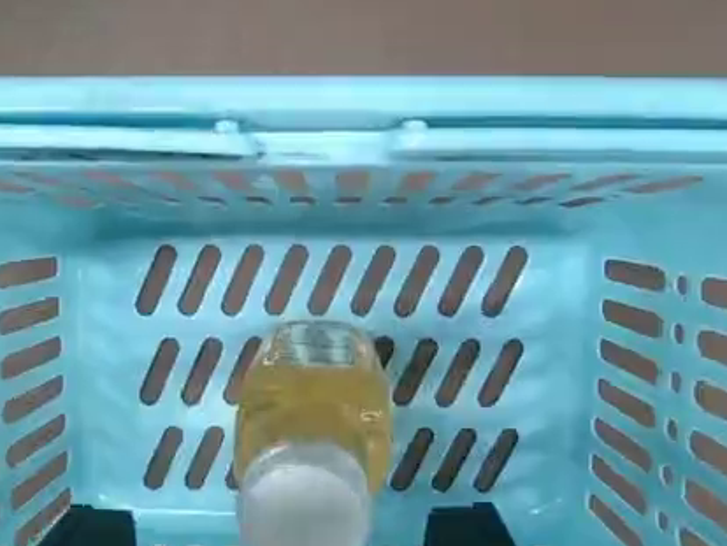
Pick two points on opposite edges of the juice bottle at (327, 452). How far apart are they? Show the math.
True size ≈ 5.7 cm
Edge pixels: (236, 448), (389, 456)
Apparent size = √((389 − 236)² + (456 − 448)²) = 153 px
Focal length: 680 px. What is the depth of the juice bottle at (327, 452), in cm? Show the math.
Distance from the camera = focal length × true size ÷ apparent size = 680 × 5.7 ÷ 153 = 25.3 cm
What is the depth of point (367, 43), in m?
0.330
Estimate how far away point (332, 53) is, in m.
0.331
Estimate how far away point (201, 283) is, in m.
0.344
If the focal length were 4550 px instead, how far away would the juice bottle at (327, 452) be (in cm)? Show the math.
Distance from the camera = focal length × true size ÷ apparent size = 4550 × 5.7 ÷ 153 = 169.5 cm
